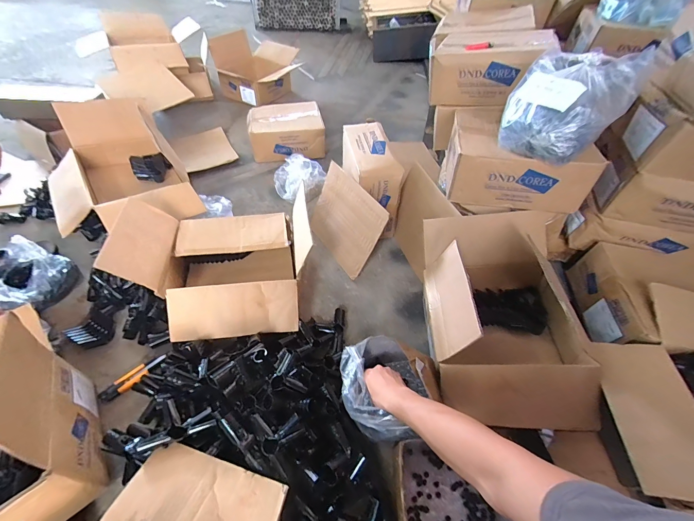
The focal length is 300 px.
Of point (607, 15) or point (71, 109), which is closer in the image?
point (71, 109)

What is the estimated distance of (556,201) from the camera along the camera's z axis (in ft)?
2.45

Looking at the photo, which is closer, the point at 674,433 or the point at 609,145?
the point at 674,433

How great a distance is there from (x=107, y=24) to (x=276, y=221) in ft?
5.73

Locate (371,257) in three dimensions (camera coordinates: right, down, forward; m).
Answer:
(0.087, -0.012, 1.046)

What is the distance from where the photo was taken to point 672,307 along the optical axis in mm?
676

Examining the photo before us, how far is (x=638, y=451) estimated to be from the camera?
0.51 metres

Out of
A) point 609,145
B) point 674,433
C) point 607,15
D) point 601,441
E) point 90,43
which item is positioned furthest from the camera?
point 90,43

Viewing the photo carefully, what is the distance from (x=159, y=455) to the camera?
1.777 ft

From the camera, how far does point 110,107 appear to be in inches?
42.05

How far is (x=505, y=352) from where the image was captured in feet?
2.57

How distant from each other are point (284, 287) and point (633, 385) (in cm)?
75.1

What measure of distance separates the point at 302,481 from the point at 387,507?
0.18m

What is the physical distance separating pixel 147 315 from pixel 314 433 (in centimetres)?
53.1

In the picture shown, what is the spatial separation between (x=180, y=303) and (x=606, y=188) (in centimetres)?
108.8

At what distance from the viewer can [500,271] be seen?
85.1cm

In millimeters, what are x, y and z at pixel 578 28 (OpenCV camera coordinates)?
(959, -959, 1238)

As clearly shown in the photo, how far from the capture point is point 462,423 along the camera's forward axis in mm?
436

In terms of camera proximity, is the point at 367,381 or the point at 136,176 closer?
the point at 367,381

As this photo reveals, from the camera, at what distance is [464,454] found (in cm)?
40.8

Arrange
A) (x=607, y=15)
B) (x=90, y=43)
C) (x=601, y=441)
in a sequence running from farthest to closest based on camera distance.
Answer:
(x=90, y=43), (x=607, y=15), (x=601, y=441)

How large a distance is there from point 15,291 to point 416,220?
118.7cm

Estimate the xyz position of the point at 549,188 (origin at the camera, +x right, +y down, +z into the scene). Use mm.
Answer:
(491, -175, 726)
